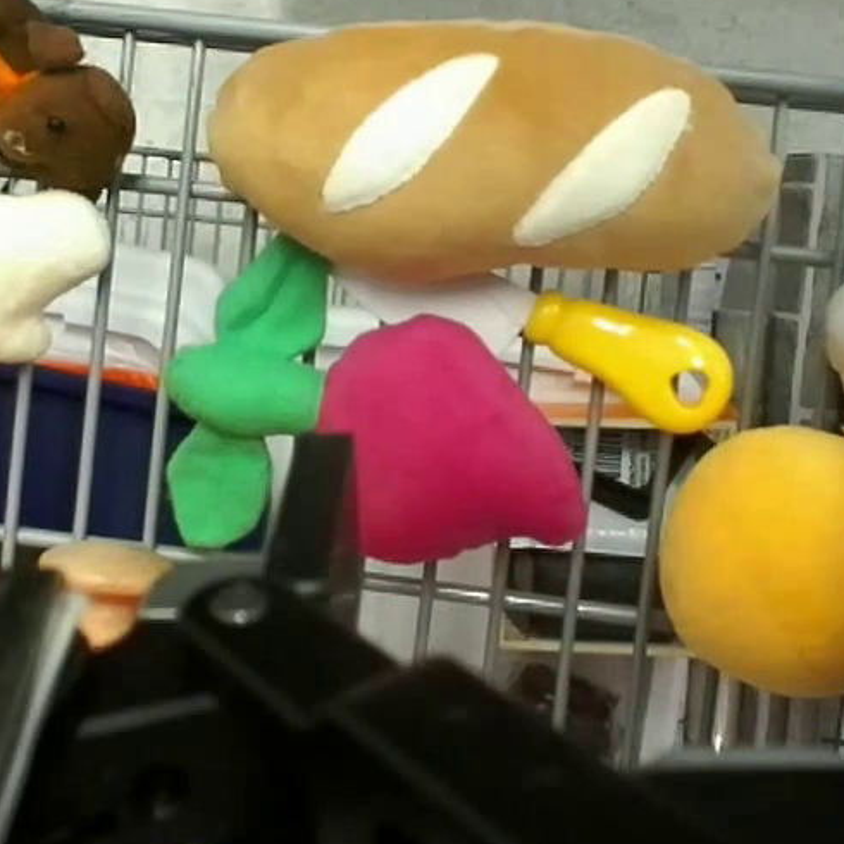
- the yellow handle width, estimated: 23mm
- the orange ball distance from lens: 291mm
- the yellow handle length: 56mm
- camera range to the yellow handle: 331mm
- the plush bread loaf distance to camera: 290mm
- direct distance the yellow handle seen at column 638, row 360–the brown plush bear seen at column 61, row 112: 162mm
